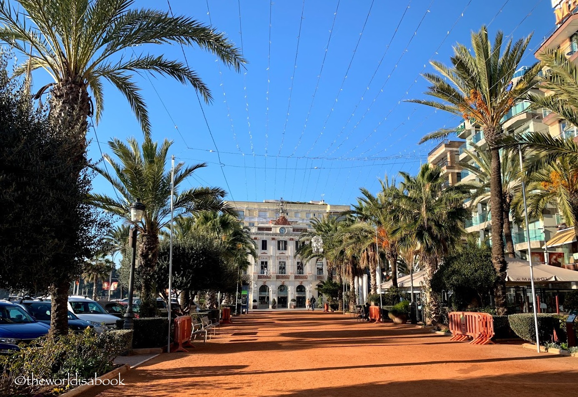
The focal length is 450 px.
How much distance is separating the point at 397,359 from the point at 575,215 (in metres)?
12.8

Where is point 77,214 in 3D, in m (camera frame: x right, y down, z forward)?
(-3.52, 0.26, 7.49)

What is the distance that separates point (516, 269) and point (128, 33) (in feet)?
60.1

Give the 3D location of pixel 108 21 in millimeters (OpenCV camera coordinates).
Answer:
(-4494, -4401, 11195)

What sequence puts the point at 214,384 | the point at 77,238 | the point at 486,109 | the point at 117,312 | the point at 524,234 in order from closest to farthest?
the point at 77,238 < the point at 214,384 < the point at 486,109 < the point at 117,312 < the point at 524,234

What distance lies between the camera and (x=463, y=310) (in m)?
20.6

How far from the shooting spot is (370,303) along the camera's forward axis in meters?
34.5

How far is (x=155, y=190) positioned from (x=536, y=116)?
34.3 metres

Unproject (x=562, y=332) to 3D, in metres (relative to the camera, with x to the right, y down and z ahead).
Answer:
(8.62, 4.22, 14.18)

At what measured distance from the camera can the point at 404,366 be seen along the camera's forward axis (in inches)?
435

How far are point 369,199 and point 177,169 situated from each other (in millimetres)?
18313

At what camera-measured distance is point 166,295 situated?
75.9 feet

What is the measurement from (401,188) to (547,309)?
11.4 metres

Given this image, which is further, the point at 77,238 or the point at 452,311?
the point at 452,311

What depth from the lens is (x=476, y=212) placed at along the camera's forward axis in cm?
4972

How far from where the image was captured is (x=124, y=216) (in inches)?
744

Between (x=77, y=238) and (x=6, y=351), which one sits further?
(x=6, y=351)

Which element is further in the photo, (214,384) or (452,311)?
(452,311)

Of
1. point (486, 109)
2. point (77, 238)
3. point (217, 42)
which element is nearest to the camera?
point (77, 238)

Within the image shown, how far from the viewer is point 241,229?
45.9 metres

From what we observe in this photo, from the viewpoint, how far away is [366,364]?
11500 millimetres

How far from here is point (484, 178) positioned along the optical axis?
32469mm

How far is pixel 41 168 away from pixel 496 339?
15.7 metres
